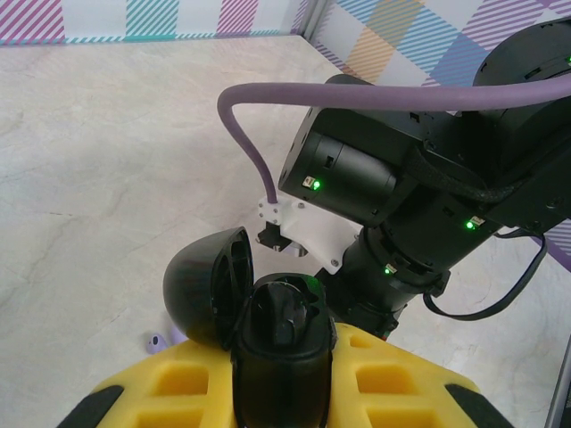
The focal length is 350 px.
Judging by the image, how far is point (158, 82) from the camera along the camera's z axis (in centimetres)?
48.4

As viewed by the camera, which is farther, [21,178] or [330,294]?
[21,178]

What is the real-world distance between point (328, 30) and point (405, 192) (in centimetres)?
74.0

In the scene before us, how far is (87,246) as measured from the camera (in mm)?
306

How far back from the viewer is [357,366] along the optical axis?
67mm

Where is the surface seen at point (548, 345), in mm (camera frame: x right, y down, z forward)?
(338, 165, 438)

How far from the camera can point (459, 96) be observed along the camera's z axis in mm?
114

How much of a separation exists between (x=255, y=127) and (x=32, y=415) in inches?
15.52

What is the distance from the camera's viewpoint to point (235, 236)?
0.288ft

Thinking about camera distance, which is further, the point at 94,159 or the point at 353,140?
the point at 94,159

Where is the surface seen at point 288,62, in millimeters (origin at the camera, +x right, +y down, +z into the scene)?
(15, -288, 660)

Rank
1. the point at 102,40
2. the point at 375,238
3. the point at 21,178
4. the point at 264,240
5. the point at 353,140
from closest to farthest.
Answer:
1. the point at 353,140
2. the point at 375,238
3. the point at 264,240
4. the point at 21,178
5. the point at 102,40

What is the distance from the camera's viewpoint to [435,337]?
38.1 centimetres

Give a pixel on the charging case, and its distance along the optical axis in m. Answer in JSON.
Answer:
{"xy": [277, 384], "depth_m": 0.065}

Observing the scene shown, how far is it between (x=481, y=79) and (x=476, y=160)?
0.043m

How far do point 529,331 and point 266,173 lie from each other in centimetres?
42.3

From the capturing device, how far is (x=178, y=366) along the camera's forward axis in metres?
0.068

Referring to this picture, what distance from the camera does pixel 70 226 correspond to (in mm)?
312
